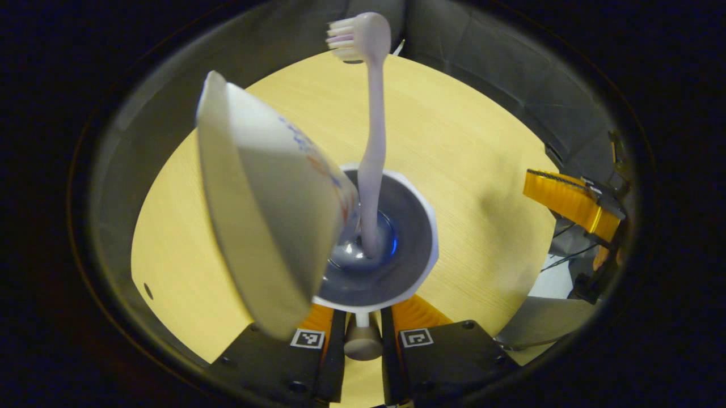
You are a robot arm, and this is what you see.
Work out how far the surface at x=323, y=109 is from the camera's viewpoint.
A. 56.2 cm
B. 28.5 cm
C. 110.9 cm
B
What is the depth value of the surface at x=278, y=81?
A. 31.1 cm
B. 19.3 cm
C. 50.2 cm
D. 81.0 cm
A
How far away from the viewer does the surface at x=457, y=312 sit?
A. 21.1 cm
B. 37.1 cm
A
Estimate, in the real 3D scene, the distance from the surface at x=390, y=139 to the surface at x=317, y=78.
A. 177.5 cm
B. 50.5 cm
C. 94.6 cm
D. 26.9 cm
D
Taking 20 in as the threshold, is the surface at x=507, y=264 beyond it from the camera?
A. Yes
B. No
B
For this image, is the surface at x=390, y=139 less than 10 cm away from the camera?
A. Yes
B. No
B
